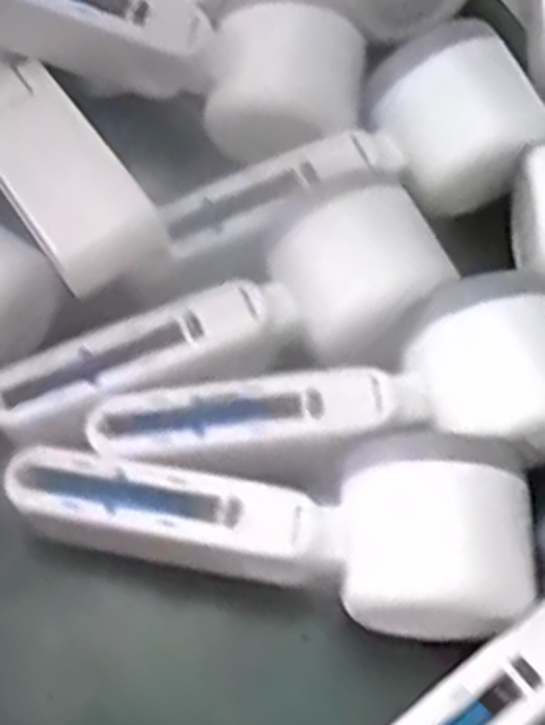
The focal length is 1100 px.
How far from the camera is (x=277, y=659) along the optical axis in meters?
0.375

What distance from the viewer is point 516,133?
1.352 feet

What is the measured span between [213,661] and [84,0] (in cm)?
23.7

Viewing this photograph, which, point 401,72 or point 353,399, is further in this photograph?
point 401,72

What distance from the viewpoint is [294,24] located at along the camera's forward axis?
1.360 ft

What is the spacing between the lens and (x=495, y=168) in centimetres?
41.3

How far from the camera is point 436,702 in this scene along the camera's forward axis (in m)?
0.333

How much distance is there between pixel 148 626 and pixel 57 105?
0.196 m

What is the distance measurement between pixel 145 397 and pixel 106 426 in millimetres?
17

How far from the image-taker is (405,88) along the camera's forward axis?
40.8 cm

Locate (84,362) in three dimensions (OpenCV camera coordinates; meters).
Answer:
(-0.065, 0.000, 0.376)

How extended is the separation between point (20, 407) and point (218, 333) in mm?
73

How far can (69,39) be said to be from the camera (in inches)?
15.74

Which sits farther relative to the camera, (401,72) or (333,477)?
(401,72)

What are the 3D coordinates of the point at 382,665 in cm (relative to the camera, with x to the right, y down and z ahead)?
(3.6, 10.0, 37.4)

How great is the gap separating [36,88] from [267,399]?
152 millimetres

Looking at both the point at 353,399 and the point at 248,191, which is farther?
the point at 248,191

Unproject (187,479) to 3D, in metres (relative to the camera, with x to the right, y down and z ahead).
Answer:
(-0.028, 0.038, 0.358)

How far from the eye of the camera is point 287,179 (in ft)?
1.338

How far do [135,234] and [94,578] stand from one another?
4.80 inches

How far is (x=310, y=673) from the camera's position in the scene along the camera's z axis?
1.225 ft
